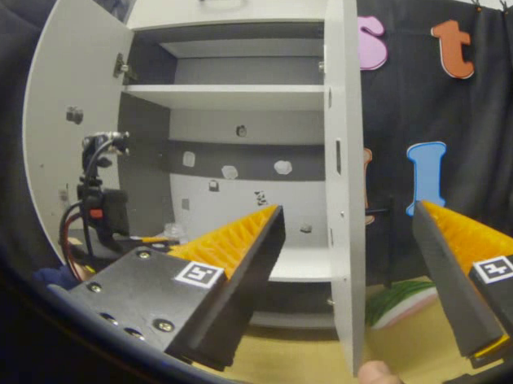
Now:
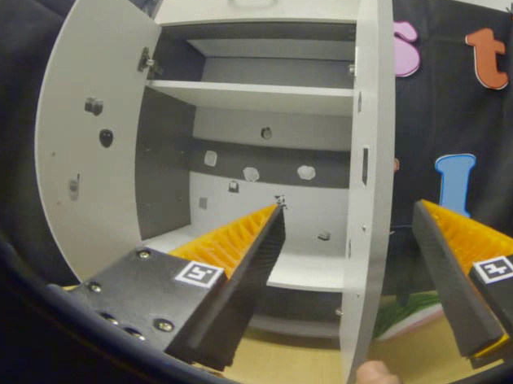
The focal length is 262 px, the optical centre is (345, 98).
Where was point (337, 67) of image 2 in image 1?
[307, 63]
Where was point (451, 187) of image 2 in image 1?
[424, 175]
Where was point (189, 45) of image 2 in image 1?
[161, 48]
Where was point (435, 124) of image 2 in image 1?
[403, 115]
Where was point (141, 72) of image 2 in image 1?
[116, 78]
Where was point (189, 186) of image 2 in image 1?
[170, 188]
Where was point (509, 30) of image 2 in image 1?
[474, 21]
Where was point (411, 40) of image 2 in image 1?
[378, 34]
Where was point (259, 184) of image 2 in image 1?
[238, 181]
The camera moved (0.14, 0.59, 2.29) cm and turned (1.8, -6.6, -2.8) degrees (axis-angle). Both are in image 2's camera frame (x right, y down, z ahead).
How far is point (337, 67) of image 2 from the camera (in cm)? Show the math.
Same point in image 1: (307, 63)
Lens distortion: small
With the camera's turn undone = (307, 63) rotated by (-1.8, 6.6, 2.8) degrees = (339, 71)
Shift in y = 71 − 67 = 4 px, too small to triangulate
Depth ≈ 75.1 cm
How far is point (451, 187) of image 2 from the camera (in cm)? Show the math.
Same point in image 1: (424, 175)
Lens distortion: too large to triangulate
Depth ≈ 80.4 cm
